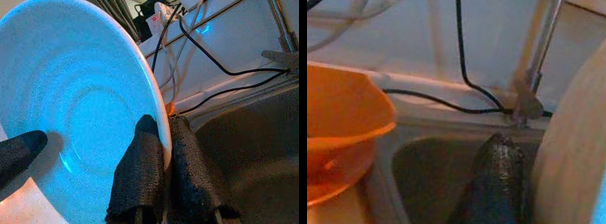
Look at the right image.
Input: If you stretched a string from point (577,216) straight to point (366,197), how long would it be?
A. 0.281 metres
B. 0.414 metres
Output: A
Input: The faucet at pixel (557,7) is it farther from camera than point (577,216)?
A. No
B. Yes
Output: B
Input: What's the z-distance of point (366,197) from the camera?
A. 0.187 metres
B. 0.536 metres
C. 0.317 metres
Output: C
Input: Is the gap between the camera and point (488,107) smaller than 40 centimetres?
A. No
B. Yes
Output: A
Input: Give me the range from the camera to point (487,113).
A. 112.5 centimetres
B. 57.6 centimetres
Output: B
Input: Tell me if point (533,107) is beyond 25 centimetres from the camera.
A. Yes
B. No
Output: A
